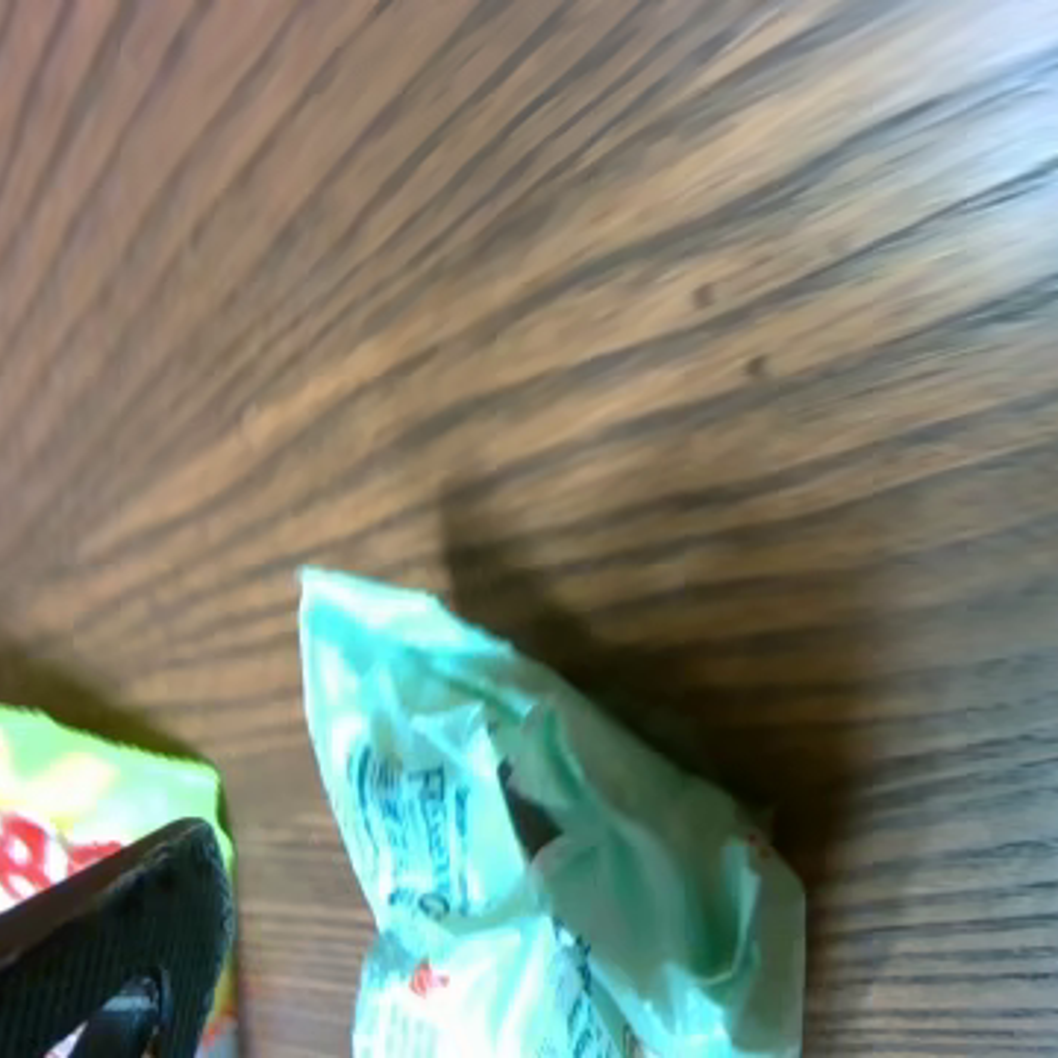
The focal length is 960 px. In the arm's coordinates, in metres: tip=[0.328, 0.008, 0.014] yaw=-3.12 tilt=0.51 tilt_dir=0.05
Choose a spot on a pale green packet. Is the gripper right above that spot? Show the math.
Pale green packet: at (598, 944)
Going straight down, the gripper lands at: (776, 739)
Error right in the image ≈ -0.007 m
Error up in the image ≈ -0.009 m
Image right, in the arm's axes = (cos(yaw), sin(yaw)) = (cos(-3.12), sin(-3.12)) = (-1.000, -0.022)
Image up, in the arm's axes = (-sin(yaw), cos(yaw)) = (0.022, -1.000)
Move = error right * image right + error up * image up = -0.007 * (-1.000, -0.022) + (-0.009) * (0.022, -1.000) = (0.007, 0.009) m
Target = tip + move = (0.328, 0.008) + (0.007, 0.009) = (0.335, 0.017) m
Distance to move = sqrt(0.007^2 + 0.009^2) = 0.011 m
Lined up (within 0.02 m)? 0.011 < 0.02, so yes
